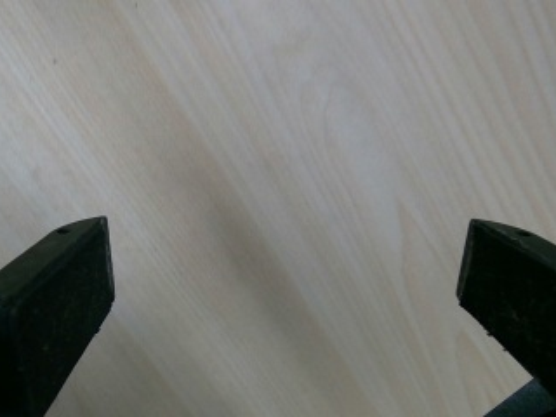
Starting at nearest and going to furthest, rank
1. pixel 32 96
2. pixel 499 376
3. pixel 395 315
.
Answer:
pixel 32 96 < pixel 395 315 < pixel 499 376

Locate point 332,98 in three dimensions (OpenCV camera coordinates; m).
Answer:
(0.027, -0.054, 0.188)

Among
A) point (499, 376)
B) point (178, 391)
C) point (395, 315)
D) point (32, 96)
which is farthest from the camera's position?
point (499, 376)

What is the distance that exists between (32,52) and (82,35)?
0.02 meters

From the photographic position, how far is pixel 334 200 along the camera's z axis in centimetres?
19.5

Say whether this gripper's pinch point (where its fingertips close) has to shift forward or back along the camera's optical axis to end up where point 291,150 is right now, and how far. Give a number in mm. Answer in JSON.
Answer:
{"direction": "forward", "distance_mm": 74}

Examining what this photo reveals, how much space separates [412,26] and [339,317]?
0.15 m

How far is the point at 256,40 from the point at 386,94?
71mm

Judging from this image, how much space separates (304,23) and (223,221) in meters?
0.10

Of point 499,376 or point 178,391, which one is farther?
point 499,376

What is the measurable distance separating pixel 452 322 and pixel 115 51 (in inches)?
8.87

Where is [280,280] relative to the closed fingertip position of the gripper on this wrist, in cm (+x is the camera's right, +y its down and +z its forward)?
(0.0, 3.0, 8.0)

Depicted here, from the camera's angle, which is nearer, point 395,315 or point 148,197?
point 148,197

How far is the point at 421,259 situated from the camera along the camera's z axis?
211mm

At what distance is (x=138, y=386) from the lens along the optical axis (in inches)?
7.17

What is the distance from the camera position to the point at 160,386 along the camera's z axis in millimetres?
185

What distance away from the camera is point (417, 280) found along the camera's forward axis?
212 millimetres

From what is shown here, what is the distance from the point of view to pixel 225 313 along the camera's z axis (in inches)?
7.41

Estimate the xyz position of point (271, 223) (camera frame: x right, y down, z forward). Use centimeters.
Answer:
(-0.3, 0.7, 18.8)

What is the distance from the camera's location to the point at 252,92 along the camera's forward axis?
0.18 m

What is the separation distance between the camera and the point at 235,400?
0.20m

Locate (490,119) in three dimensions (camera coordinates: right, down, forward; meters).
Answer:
(0.114, -0.048, 0.211)

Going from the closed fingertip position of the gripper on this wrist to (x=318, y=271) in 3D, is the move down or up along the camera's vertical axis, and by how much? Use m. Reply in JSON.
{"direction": "down", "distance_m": 0.026}

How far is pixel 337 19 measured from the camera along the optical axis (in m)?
0.18

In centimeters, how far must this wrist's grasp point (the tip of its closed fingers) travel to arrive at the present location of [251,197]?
7.4

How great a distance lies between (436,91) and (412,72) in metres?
0.02

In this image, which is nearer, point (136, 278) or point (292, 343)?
point (136, 278)
